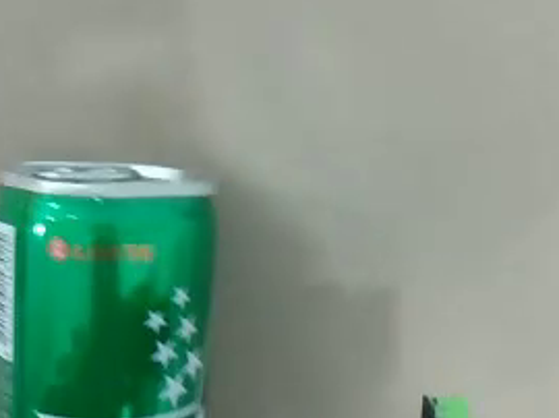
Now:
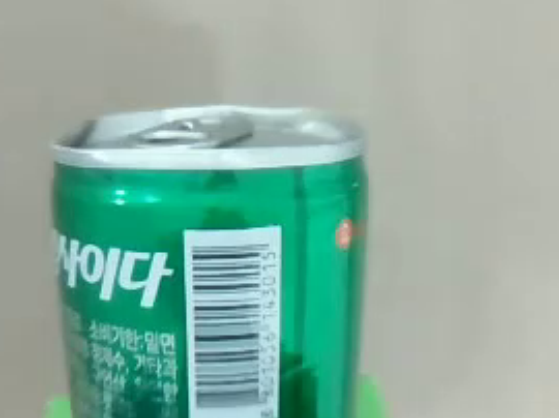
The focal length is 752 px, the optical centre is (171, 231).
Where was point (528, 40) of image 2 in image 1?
[434, 19]
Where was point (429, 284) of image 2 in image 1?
[429, 308]
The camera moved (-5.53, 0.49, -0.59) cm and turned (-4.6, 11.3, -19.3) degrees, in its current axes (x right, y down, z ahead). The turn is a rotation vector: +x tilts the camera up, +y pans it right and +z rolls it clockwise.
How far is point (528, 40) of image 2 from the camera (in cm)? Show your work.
Match in image 1: (434, 19)
Lens distortion: too large to triangulate
Estimated depth ≈ 20.1 cm
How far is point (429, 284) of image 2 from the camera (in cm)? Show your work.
Match in image 1: (429, 308)
Lens distortion: too large to triangulate
Estimated depth ≈ 22.1 cm
